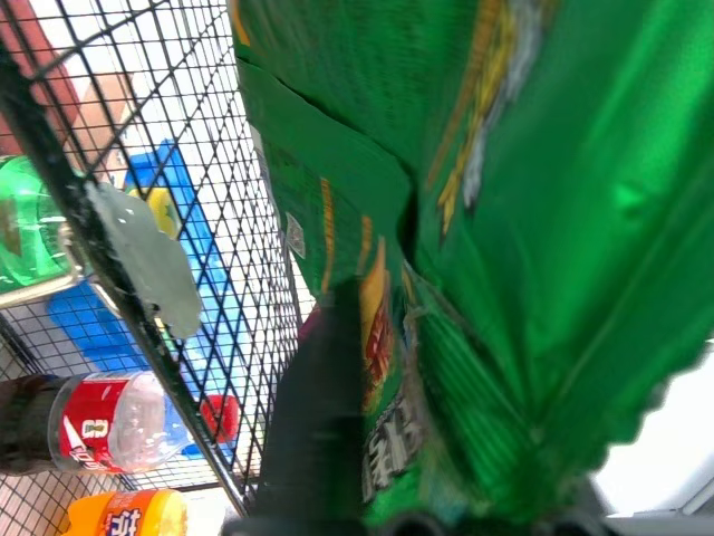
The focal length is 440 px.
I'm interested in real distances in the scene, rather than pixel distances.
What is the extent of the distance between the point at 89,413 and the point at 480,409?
0.908ft

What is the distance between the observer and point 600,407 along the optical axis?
0.048 meters

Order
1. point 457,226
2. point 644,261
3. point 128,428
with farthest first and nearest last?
point 128,428, point 457,226, point 644,261

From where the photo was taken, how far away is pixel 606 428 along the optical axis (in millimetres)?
47

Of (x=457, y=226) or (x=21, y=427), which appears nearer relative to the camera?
(x=457, y=226)

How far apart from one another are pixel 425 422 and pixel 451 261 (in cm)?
2.5

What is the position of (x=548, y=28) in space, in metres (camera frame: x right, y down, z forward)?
(0.020, -0.025, 0.045)

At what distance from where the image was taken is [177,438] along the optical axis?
0.914ft

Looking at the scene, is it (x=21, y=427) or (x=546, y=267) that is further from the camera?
(x=21, y=427)

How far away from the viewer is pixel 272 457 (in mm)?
67

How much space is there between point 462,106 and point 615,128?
2.4cm

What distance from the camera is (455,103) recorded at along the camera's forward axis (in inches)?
2.47

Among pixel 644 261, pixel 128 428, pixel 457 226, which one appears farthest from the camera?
pixel 128 428

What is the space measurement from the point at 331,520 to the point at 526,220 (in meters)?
0.044

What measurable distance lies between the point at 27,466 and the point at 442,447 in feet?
1.007

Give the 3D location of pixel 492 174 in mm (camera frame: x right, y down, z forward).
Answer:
(16, -12, 54)

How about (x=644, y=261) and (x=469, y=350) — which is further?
(x=469, y=350)

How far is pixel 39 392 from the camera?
0.906ft

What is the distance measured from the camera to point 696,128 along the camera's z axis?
0.123 ft

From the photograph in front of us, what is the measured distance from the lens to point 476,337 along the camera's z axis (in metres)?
0.063

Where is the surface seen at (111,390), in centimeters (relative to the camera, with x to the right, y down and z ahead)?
(-15.1, 7.4, 26.7)

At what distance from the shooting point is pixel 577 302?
0.048 meters

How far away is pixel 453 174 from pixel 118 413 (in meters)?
0.271
